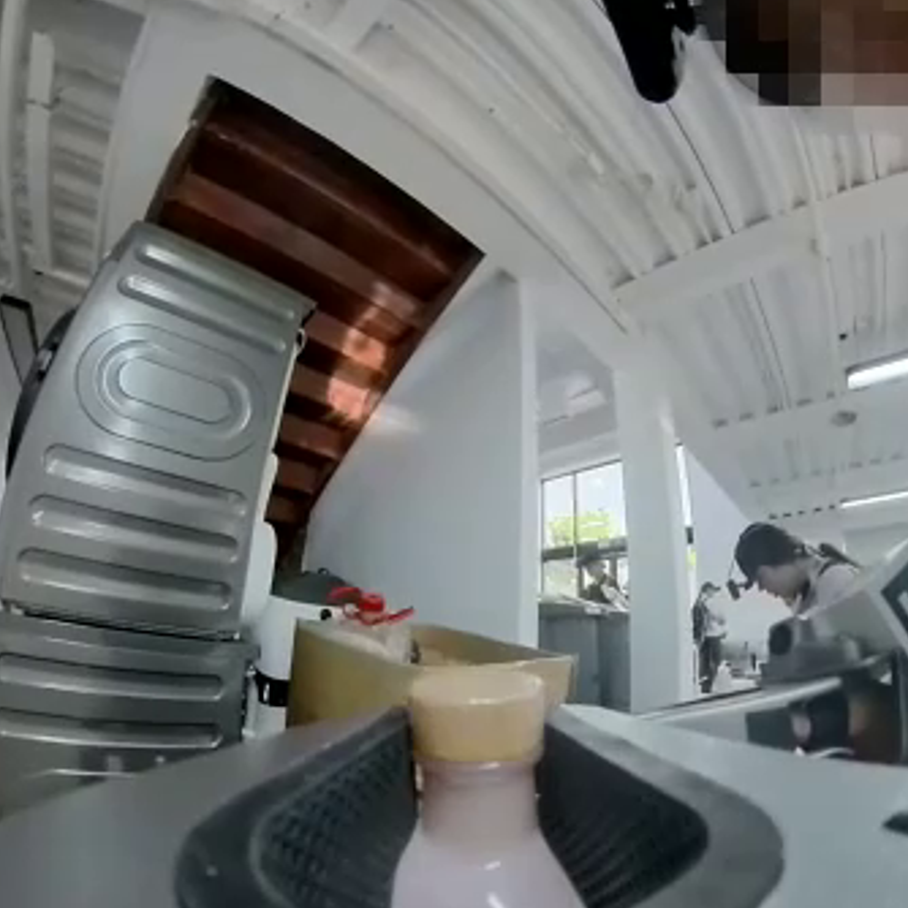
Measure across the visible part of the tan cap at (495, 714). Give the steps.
True span ≈ 3.2 cm
Opposite edges: (411, 714), (545, 714)
Span in the image = 545 − 411 = 134 px
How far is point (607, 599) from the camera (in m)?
2.26
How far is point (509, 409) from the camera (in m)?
1.48
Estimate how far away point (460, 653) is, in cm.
126.2
